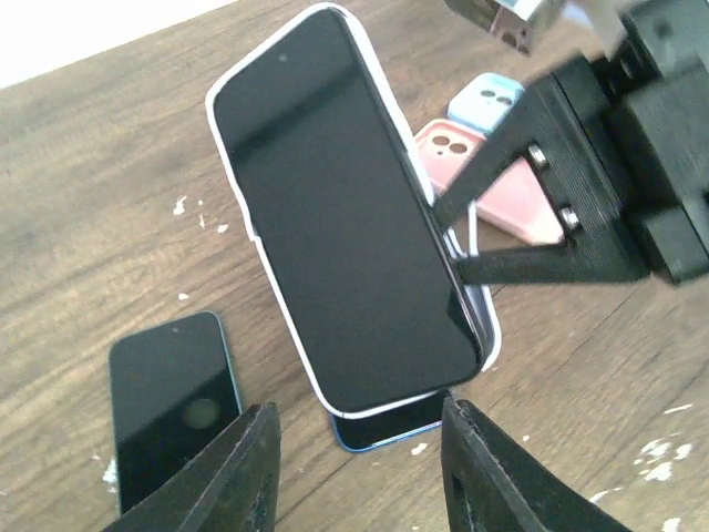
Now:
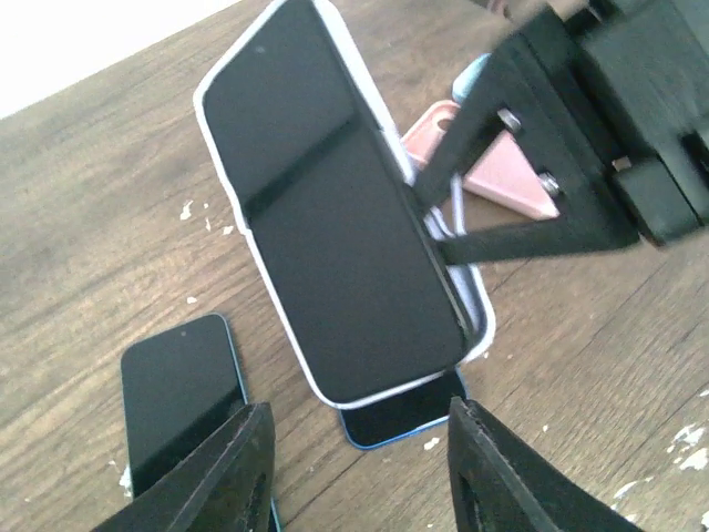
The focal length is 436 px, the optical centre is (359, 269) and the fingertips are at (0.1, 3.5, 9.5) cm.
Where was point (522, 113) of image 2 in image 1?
[550, 151]
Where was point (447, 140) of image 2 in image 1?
[471, 167]
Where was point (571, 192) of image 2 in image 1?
[589, 227]
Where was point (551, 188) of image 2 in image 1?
[570, 222]
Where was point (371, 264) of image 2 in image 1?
[389, 275]
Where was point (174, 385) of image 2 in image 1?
[164, 381]
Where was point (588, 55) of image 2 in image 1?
[628, 109]
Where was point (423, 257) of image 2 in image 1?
[443, 275]
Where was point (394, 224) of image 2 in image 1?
[415, 241]
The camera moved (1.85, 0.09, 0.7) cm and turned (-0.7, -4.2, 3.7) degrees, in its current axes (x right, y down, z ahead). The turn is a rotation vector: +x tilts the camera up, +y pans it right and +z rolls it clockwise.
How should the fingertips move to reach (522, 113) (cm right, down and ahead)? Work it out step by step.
In image 1: (550, 151)
Lens distortion: small
With the camera's turn undone = (550, 151) rotated by (0.7, 4.2, -3.7) degrees = (582, 127)
Parallax in x = 582 − 522 = 60 px
Pixels from centre = 582 − 359 = 223 px
Depth = (focal length × move right − pixels from centre × move ahead) / parallax = (436 × 1.85 − 223 × 0.7) / 60 = (806.6 − 156.1) / 60 = 650.5 / 60 = 10.8 cm
Right of the camera = (x − centre x) × depth / focal length = (522 − 359) × 10.8 / 436 = 4.0 cm
Down from the camera = (y − centre y) × depth / focal length = (113 − 269) × 10.8 / 436 = -3.9 cm
From the fingertips = (right, down, depth) − fingertips = (4.0, -3.9, 10.8) − (0.1, 3.5, 9.5) = (3.9, -7.4, 1.3) cm
Would the fingertips close on that exact spot? no
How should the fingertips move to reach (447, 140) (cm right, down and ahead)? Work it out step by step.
In image 1: (471, 167)
Lens distortion: small
With the camera's turn undone = (471, 167) rotated by (0.7, 4.2, -3.7) degrees = (499, 151)
Parallax in x = 499 − 447 = 52 px
Pixels from centre = 499 − 359 = 140 px
Depth = (focal length × move right − pixels from centre × move ahead) / parallax = (436 × 1.85 − 140 × 0.7) / 52 = (806.6 − 98) / 52 = 708.6 / 52 = 13.6 cm
Right of the camera = (x − centre x) × depth / focal length = (447 − 359) × 13.6 / 436 = 2.7 cm
Down from the camera = (y − centre y) × depth / focal length = (140 − 269) × 13.6 / 436 = -4.0 cm
From the fingertips = (right, down, depth) − fingertips = (2.7, -4.0, 13.6) − (0.1, 3.5, 9.5) = (2.6, -7.5, 4.1) cm
Would the fingertips close on that exact spot? no
